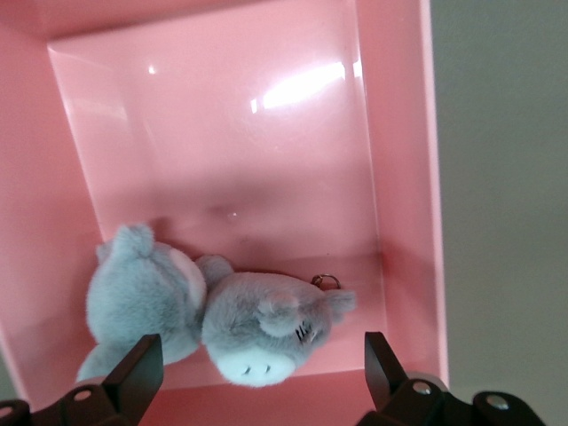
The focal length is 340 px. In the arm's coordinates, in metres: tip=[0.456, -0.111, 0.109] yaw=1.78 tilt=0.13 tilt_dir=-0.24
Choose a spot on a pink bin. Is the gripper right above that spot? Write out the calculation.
Pink bin: pixel (263, 129)
Spot straight below the gripper: (273, 286)
Gap right in the picture ≈ -0.010 m
Gap up in the picture ≈ 0.099 m
Picture right, in the arm's axes = (cos(yaw), sin(yaw)) = (cos(1.78), sin(1.78)) = (-0.208, 0.978)
Picture up, in the arm's axes = (-sin(yaw), cos(yaw)) = (-0.978, -0.208)
Move = gap right × picture right + gap up × picture up = -0.010 × (-0.208, 0.978) + 0.099 × (-0.978, -0.208) = (-0.095, -0.030) m
Target = tip + move = (0.456, -0.111) + (-0.095, -0.030) = (0.361, -0.141) m
Distance to move = √((-0.095)² + (-0.030)²) = 0.100 m
Lined up (within 0.02 m)? 0.100 ≥ 0.02, so no
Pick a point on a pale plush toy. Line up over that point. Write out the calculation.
Pale plush toy: pixel (267, 321)
Spot straight below the gripper: (273, 286)
Gap right in the picture ≈ -0.003 m
Gap up in the picture ≈ -0.013 m
Picture right, in the arm's axes = (cos(yaw), sin(yaw)) = (cos(1.78), sin(1.78)) = (-0.208, 0.978)
Picture up, in the arm's axes = (-sin(yaw), cos(yaw)) = (-0.978, -0.208)
Move = gap right × picture right + gap up × picture up = -0.003 × (-0.208, 0.978) + (-0.013) × (-0.978, -0.208) = (0.013, 0.000) m
Target = tip + move = (0.456, -0.111) + (0.013, 0.000) = (0.469, -0.111) m
Distance to move = √(0.013² + 0.000²) = 0.013 m
Lined up already (within 0.02 m)? 0.013 < 0.02, so yes
